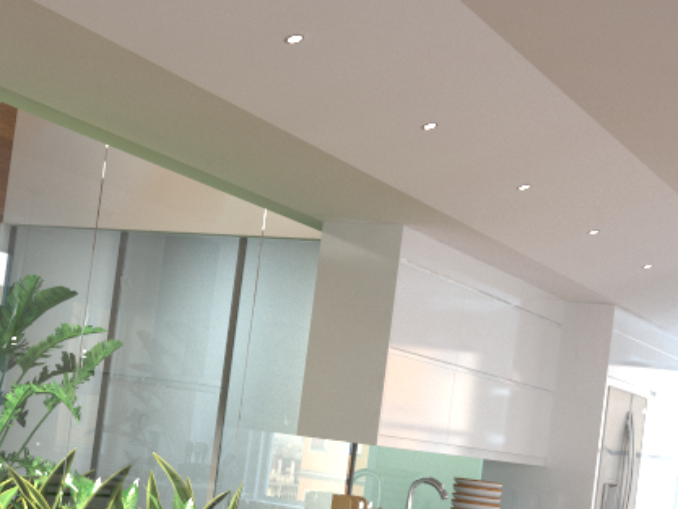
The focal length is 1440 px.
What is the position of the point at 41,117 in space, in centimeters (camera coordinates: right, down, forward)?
(-98, -45, 473)

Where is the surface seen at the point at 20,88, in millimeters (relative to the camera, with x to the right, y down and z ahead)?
(-1009, -527, 4544)

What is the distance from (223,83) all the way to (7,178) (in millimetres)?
826

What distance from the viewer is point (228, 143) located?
5.07m

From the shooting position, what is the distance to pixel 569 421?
8.54 m

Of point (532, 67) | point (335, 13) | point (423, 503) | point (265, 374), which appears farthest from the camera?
point (423, 503)

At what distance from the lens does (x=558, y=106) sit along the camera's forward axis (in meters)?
5.05

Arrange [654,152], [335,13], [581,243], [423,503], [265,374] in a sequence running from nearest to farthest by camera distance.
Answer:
[335,13] < [654,152] < [265,374] < [581,243] < [423,503]

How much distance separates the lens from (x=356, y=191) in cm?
573

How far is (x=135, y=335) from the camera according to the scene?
209 inches

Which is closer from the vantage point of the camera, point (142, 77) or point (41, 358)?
point (142, 77)

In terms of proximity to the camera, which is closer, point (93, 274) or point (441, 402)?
point (93, 274)

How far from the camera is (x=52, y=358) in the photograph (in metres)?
4.84

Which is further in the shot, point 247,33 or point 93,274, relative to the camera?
point 93,274

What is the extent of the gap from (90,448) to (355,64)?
5.63 feet

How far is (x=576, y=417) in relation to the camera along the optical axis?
8.53 metres

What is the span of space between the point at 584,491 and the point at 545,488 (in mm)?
229

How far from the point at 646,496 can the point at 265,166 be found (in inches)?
200

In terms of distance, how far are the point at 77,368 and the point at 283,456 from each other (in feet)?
5.48

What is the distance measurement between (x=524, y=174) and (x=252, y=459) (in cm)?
166

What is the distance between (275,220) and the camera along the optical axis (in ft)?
20.4

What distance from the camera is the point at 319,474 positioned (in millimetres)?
6753

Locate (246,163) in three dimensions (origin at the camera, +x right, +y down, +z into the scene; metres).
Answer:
(-0.35, -0.34, 5.40)
